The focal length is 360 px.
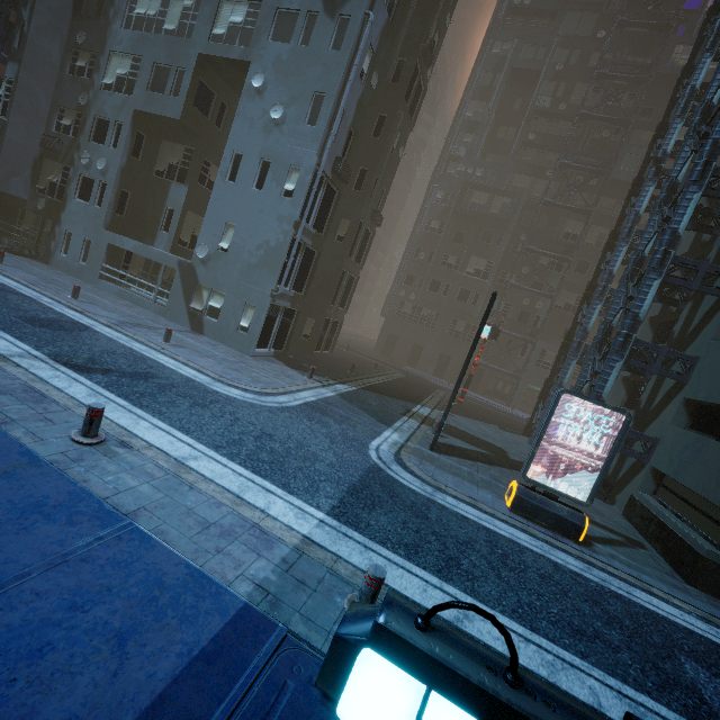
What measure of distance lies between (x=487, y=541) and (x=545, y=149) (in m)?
39.8

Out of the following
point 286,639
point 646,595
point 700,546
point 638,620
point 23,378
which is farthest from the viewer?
point 700,546

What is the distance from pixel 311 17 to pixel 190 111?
685cm

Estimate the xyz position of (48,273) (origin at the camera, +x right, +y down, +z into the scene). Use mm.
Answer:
(-14973, -4143, 17328)

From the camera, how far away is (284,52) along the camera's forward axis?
1504cm

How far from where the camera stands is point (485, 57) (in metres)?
36.0

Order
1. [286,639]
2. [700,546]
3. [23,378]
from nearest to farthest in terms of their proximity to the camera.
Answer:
[286,639], [23,378], [700,546]

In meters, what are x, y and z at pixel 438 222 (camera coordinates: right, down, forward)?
(8.16, -14.39, 37.59)

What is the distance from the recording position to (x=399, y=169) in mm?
62125

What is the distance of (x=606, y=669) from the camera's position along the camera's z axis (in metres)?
5.00

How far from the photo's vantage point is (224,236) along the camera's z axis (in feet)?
52.9

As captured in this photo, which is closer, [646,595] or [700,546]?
[646,595]

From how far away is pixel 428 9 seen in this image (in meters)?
19.1

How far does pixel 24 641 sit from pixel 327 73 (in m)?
18.2

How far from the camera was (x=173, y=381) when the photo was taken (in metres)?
9.66

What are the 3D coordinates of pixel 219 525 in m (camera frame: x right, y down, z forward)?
(-1.95, 2.31, 5.01)

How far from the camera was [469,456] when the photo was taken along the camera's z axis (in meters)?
12.9

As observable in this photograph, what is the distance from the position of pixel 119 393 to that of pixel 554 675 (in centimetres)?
901

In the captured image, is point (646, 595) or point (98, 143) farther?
point (98, 143)

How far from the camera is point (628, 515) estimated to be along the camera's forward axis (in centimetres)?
1217

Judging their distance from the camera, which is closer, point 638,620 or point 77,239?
point 638,620

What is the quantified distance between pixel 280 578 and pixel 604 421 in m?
12.8

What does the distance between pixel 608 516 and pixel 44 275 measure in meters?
25.0
